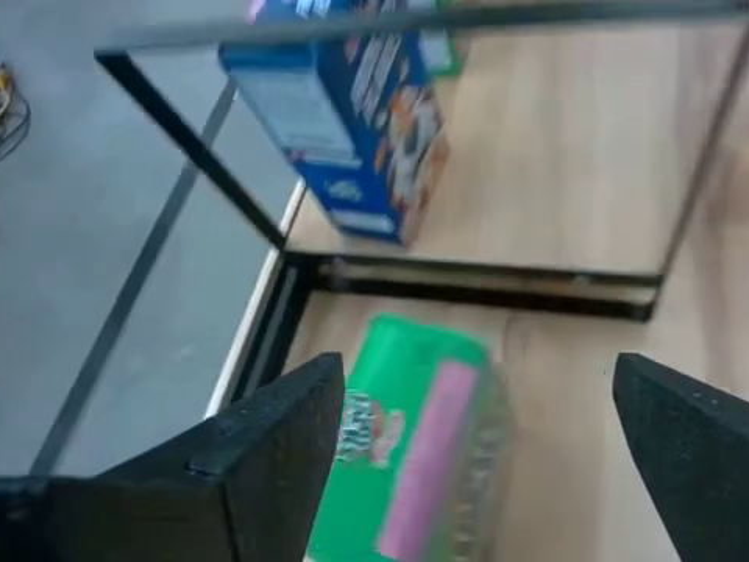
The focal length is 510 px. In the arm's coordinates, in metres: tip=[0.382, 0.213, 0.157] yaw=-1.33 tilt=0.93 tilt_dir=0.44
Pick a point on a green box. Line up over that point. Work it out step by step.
Green box: pixel (417, 445)
Going straight down, the gripper lands at: (542, 494)
Gap right in the picture ≈ -0.024 m
Gap up in the picture ≈ -0.005 m, after correcting for the viewing angle (in raw pixels, the point is above the landing spot)
Picture right, in the arm's axes = (cos(yaw), sin(yaw)) = (cos(-1.33), sin(-1.33)) = (0.238, -0.971)
Picture up, in the arm's axes = (-sin(yaw), cos(yaw)) = (0.971, 0.238)
Move = gap right × picture right + gap up × picture up = -0.024 × (0.238, -0.971) + (-0.005) × (0.971, 0.238) = (-0.011, 0.022) m
Target = tip + move = (0.382, 0.213) + (-0.011, 0.022) = (0.371, 0.235) m
Length of the move = √((-0.011)² + 0.022²) = 0.025 m
Lined up before the move (within 0.02 m)? 0.025 ≥ 0.02, so no
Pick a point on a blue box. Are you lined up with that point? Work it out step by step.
Blue box: pixel (347, 102)
Going straight down, the gripper lands at: (542, 494)
Gap right in the picture ≈ -0.045 m
Gap up in the picture ≈ 0.113 m
Picture right, in the arm's axes = (cos(yaw), sin(yaw)) = (cos(-1.33), sin(-1.33)) = (0.238, -0.971)
Picture up, in the arm's axes = (-sin(yaw), cos(yaw)) = (0.971, 0.238)
Move = gap right × picture right + gap up × picture up = -0.045 × (0.238, -0.971) + 0.113 × (0.971, 0.238) = (0.099, 0.071) m
Target = tip + move = (0.382, 0.213) + (0.099, 0.071) = (0.481, 0.284) m
Length of the move = √(0.099² + 0.071²) = 0.122 m
Lined up (within 0.02 m)? 0.122 ≥ 0.02, so no
